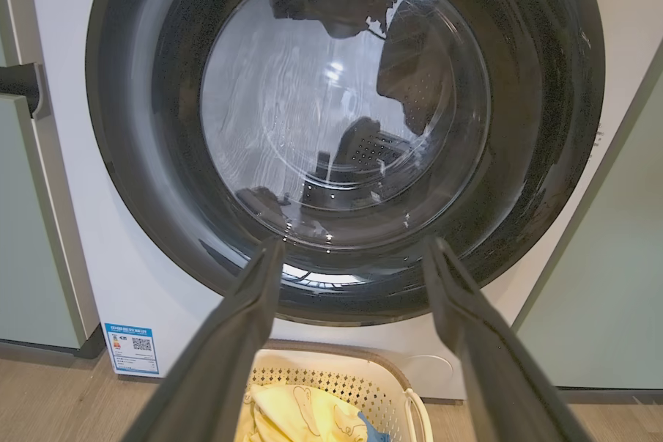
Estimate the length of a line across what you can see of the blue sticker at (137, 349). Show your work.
True size ~ 6.9 cm
Edge pixels: (109, 347), (155, 351)
Size in the image = sqrt((155 - 109)**2 + (351 - 347)**2) = 46 px
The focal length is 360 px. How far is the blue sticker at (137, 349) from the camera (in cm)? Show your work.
Distance from the camera = focal length * true size / size in the image = 360 * 6.9 / 46 = 54.0 cm
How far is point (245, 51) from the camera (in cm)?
34.1
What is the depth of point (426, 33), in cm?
33.5
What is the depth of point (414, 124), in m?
0.382
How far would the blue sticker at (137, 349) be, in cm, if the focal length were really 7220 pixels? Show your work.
Distance from the camera = focal length * true size / size in the image = 7220 * 6.9 / 46 = 1083.0 cm
